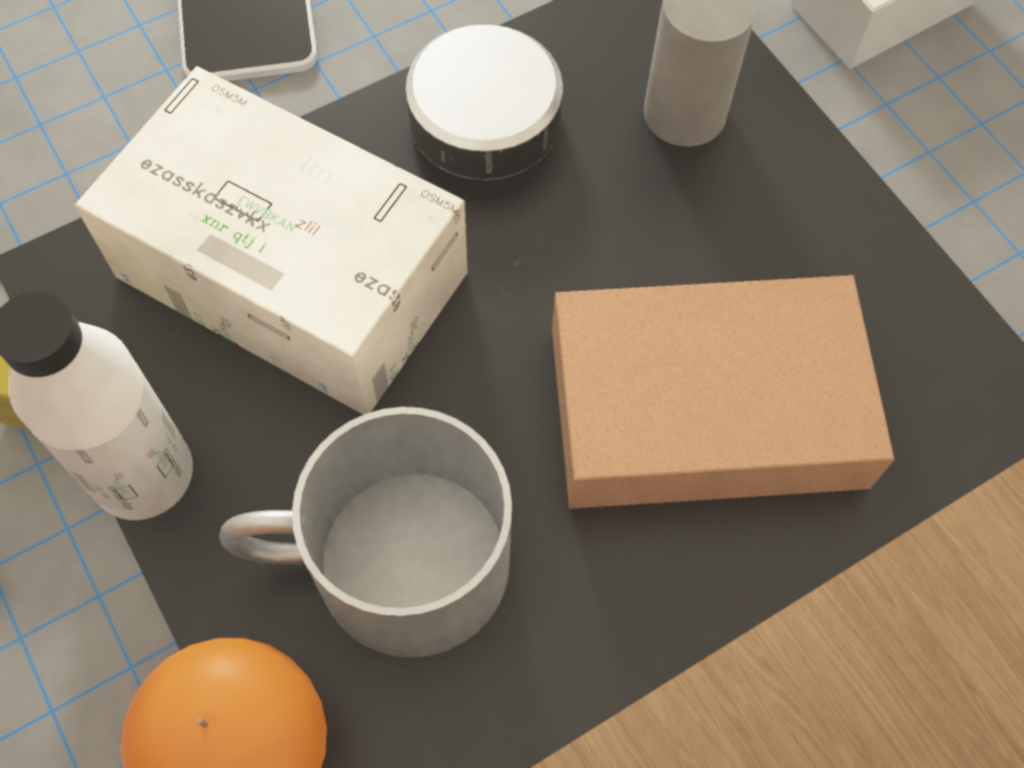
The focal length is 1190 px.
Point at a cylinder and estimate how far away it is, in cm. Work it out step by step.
Pixel: (696, 67)
Edges: (652, 61), (737, 76)
Apparent size = sqrt((737 - 652)^2 + (76 - 61)^2) = 86 px
Actual size: about 4.5 cm
Depth = focal length * actual size / apparent size = 1190 * 4.5 / 86 = 62.3 cm
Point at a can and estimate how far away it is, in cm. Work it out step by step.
Pixel: (484, 101)
Edges: (407, 102), (561, 102)
Apparent size = 561 - 407 = 154 px
Actual size: about 8.3 cm
Depth = focal length * actual size / apparent size = 1190 * 8.3 / 154 = 64.1 cm
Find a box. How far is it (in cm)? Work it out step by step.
Pixel: (717, 392)
Edges: (559, 400), (876, 380)
Apparent size = sqrt((876 - 559)^2 + (400 - 380)^2) = 318 px
Actual size: about 15.0 cm
Depth = focal length * actual size / apparent size = 1190 * 15.0 / 318 = 56.1 cm
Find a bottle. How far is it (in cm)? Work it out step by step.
Pixel: (92, 408)
Edges: (44, 444), (134, 363)
Apparent size = sqrt((134 - 44)^2 + (444 - 363)^2) = 121 px
Actual size: about 4.8 cm
Depth = focal length * actual size / apparent size = 1190 * 4.8 / 121 = 47.2 cm
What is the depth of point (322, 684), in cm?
54.2
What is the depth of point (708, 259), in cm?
63.9
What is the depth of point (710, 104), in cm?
63.8
